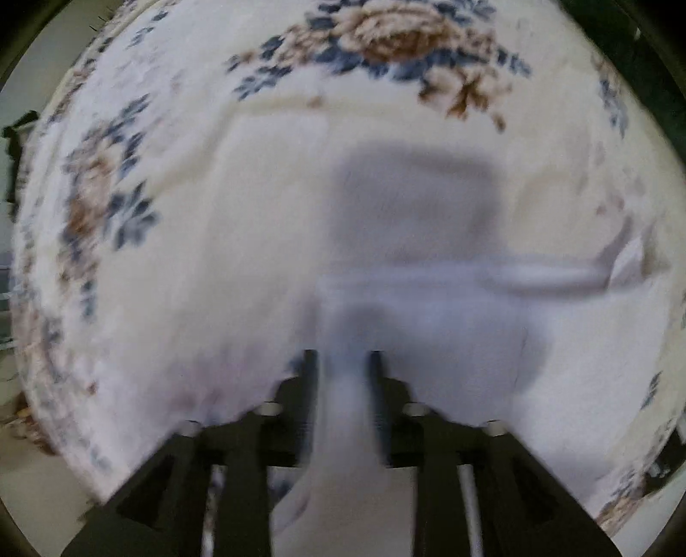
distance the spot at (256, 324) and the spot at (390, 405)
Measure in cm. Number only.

8.7

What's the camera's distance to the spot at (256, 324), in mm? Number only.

140

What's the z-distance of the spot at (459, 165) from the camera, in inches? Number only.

5.0

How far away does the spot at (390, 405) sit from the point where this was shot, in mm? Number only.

84

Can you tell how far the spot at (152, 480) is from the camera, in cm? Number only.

4.5

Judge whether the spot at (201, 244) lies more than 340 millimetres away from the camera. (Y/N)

N

